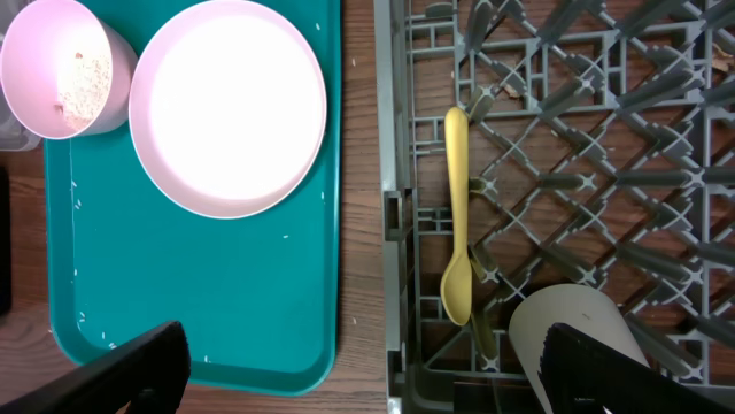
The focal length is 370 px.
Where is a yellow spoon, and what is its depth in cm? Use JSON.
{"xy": [457, 274], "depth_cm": 26.9}
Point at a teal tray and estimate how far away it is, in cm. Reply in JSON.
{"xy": [154, 265], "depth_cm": 36.6}
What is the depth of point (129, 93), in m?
0.331
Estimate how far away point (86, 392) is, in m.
0.062
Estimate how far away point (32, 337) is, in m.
0.406
